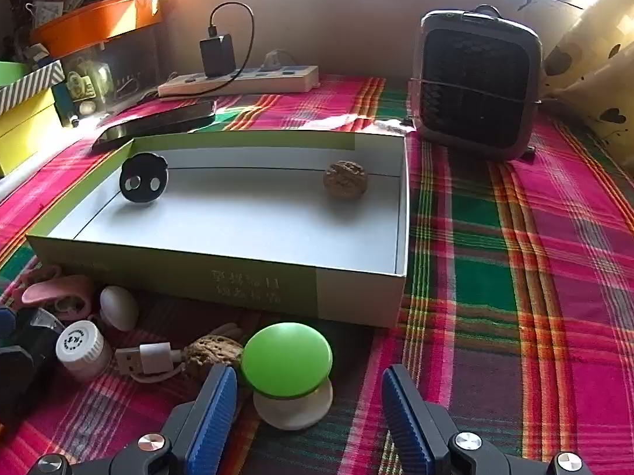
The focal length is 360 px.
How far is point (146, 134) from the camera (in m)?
0.37
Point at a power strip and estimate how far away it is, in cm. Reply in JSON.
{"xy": [286, 79], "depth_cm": 44.2}
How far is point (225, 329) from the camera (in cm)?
16.1
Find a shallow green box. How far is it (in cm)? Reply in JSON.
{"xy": [245, 226], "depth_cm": 23.1}
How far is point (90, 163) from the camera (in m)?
0.35
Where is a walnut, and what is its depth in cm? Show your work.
Location: (345, 179)
Edge pixels: (323, 180), (367, 180)
Size in the image = 367 - 323 = 44 px
Real size ≈ 2.9 cm
Depth = focal length × real size / size in the image = 360 × 2.9 / 44 = 23.7 cm
